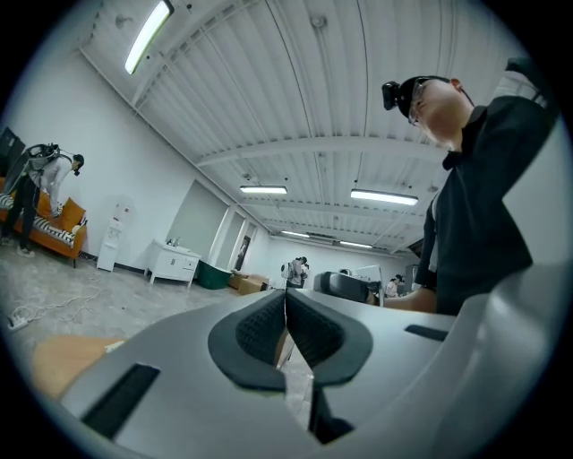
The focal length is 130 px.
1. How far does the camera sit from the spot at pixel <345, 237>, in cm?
479.1
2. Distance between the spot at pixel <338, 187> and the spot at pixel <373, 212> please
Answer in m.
1.223
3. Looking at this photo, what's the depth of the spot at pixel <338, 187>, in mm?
2655
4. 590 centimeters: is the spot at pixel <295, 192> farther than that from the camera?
No
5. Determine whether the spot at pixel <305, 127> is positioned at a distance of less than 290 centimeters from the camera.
Yes
